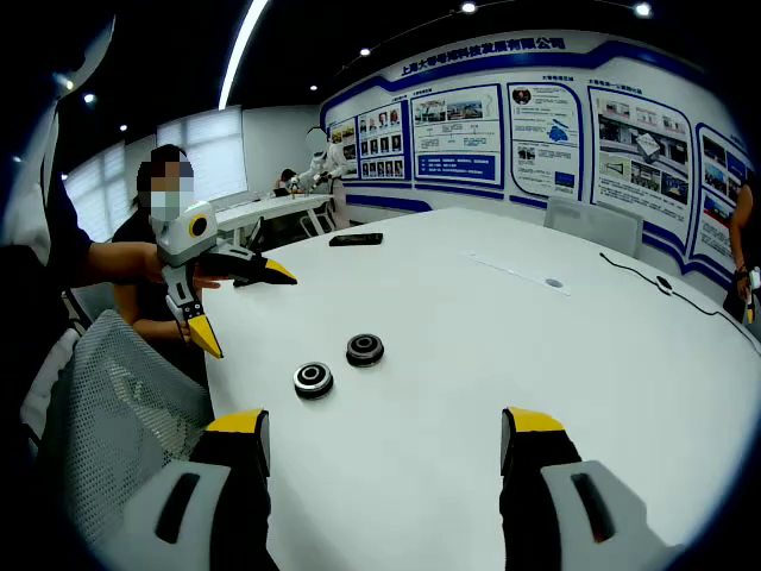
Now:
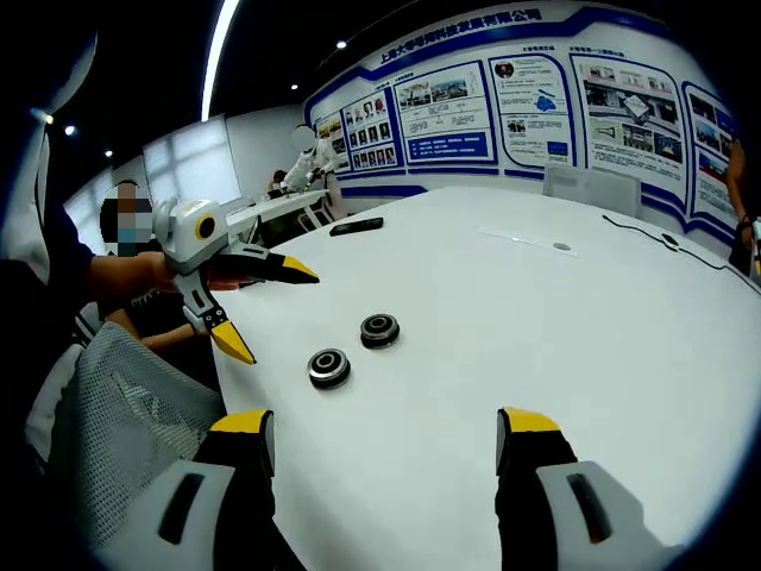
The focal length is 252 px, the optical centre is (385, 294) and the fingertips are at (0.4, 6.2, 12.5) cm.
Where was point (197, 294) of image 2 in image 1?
[181, 287]
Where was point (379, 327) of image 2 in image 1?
[365, 347]
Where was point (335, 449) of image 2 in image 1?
[314, 457]
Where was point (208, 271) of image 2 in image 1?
[195, 267]
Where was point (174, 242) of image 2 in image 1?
[168, 235]
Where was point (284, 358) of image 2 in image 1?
[269, 364]
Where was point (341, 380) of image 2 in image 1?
[324, 393]
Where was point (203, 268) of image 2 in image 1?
[191, 263]
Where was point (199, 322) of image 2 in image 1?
[178, 312]
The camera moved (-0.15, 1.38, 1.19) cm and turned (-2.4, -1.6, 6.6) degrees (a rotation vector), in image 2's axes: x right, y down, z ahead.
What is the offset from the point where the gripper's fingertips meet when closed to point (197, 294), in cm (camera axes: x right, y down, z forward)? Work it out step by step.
In image 1: (181, 287)
Lens distortion: too large to triangulate
Depth ≈ 20.6 cm
Right of the camera ≈ -19.1 cm
Down from the camera ≈ 0.0 cm
From the fingertips = (right, down, depth) − fingertips = (-19.1, 0.0, 20.6) − (0.4, 6.2, 12.5) = (-19.5, -6.2, 8.1) cm
Would the fingertips close on that exact spot? no
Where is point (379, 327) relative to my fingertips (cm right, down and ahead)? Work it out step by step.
In image 1: (365, 347)
Lens distortion: too large to triangulate
Depth ≈ 27.3 cm
Right of the camera = (x − centre x) × depth ÷ focal length = (379 − 385) × 27.3 ÷ 252 = -0.7 cm
Down from the camera = (y − centre y) × depth ÷ focal length = (327 − 294) × 27.3 ÷ 252 = 3.6 cm
From the fingertips = (right, down, depth) − fingertips = (-0.7, 3.6, 27.3) − (0.4, 6.2, 12.5) = (-1.1, -2.6, 14.8) cm
Would the fingertips close on that exact spot? no
